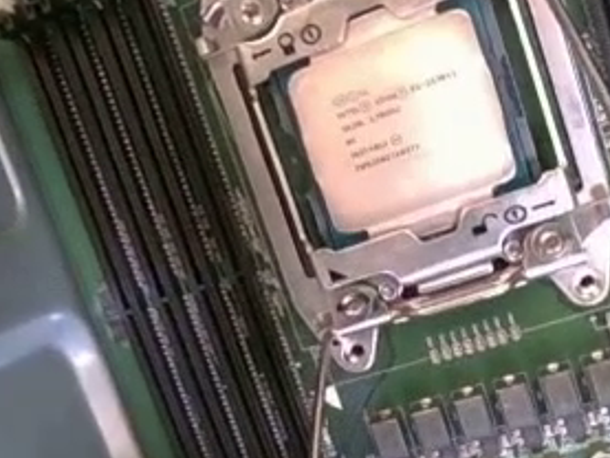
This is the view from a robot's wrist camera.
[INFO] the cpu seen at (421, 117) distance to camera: 19 centimeters
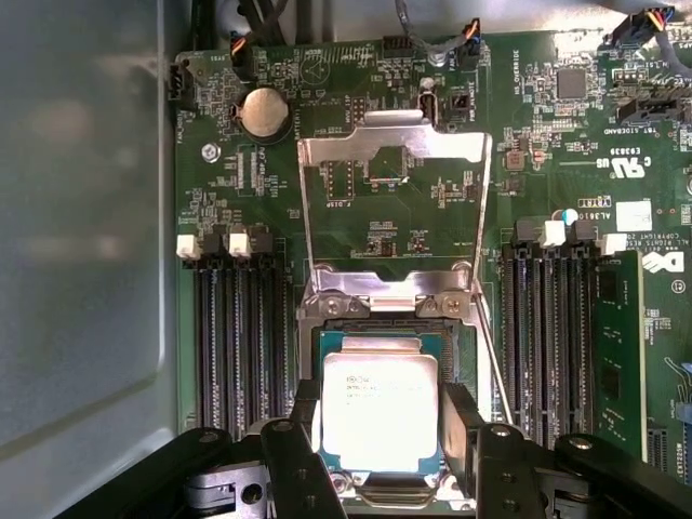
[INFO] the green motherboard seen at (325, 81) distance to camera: 17 centimeters
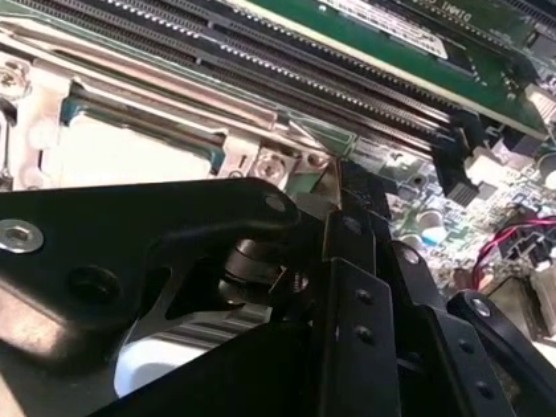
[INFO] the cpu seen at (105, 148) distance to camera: 15 centimeters
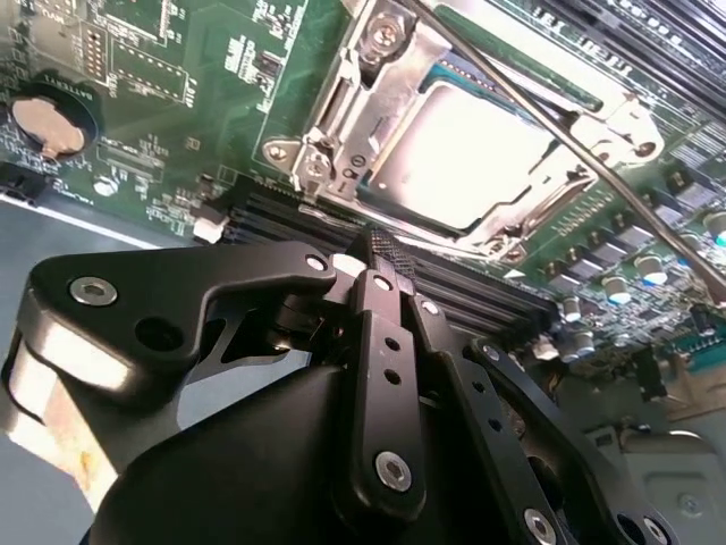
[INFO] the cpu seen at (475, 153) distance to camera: 13 centimeters
